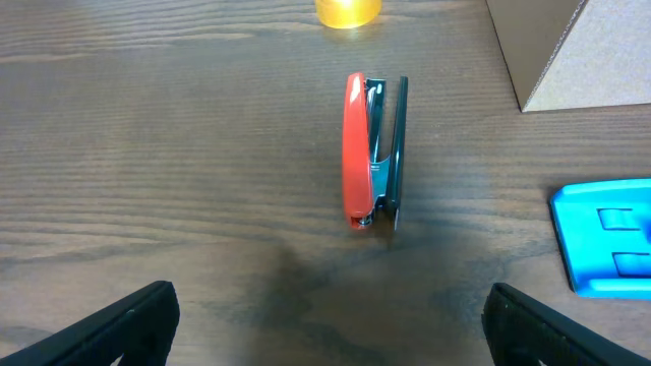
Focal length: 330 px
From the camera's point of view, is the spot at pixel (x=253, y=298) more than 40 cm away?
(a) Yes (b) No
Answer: (b) No
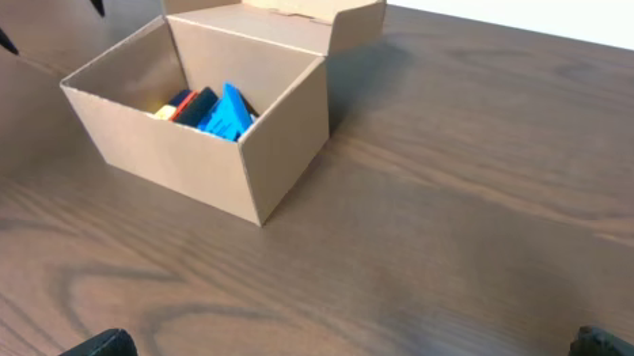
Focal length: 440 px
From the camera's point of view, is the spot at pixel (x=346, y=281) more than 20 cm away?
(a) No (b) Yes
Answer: (b) Yes
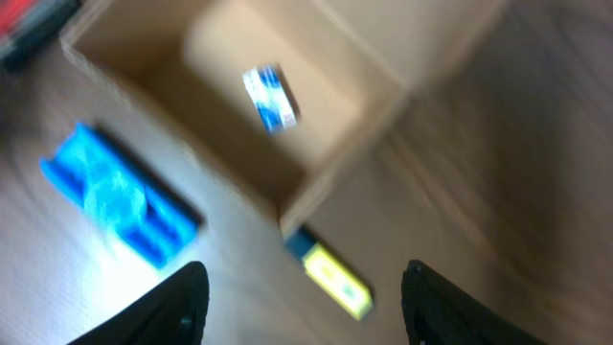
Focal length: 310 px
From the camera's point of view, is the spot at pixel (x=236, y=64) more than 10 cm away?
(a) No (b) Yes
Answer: (b) Yes
